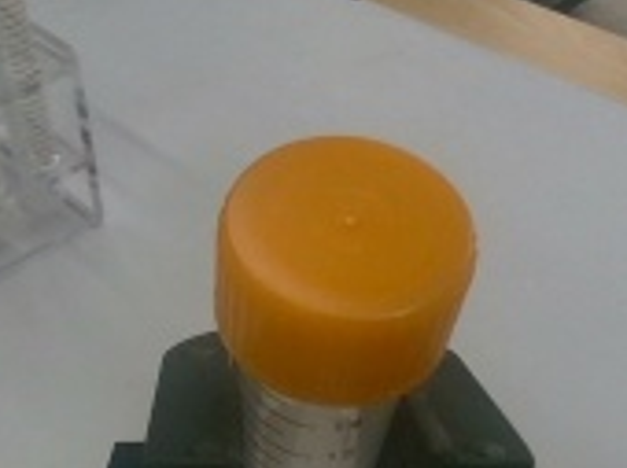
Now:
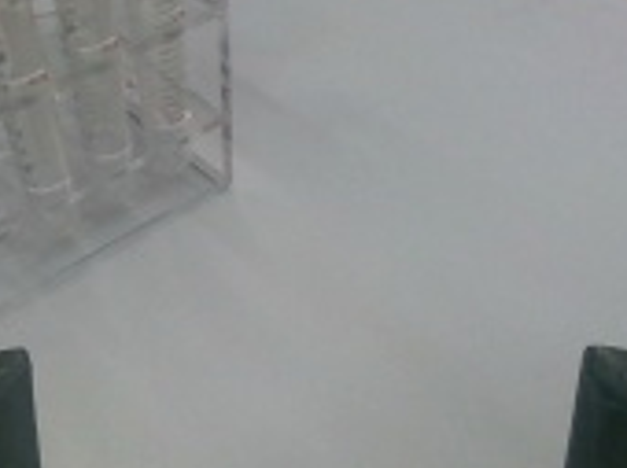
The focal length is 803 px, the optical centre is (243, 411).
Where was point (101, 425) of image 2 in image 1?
out of view
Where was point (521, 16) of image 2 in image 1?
[379, 65]
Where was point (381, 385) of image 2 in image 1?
hidden
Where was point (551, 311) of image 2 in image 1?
hidden
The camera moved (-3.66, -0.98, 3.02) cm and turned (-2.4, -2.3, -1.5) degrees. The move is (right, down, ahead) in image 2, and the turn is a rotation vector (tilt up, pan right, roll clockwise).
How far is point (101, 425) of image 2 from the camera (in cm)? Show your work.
Same point in image 1: out of view, so can't triangulate
Estimated depth: about 23.3 cm
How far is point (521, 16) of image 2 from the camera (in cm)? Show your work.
Same point in image 1: (379, 65)
Lens distortion: small
Without the rotation = (379, 65) rotated by (2.4, 2.3, 1.5) degrees = (425, 26)
Shift in x = 425 - 521 = -96 px
Pixels from centre = 425 - 243 = 182 px
Depth = (focal length * move right - pixels from centre * move ahead) / shift = (803 * (-3.66) - 182 * 3.02) / (-96) = (-2938.98 - 549.64) / (-96) = -3488.62 / (-96) = 36.3 cm
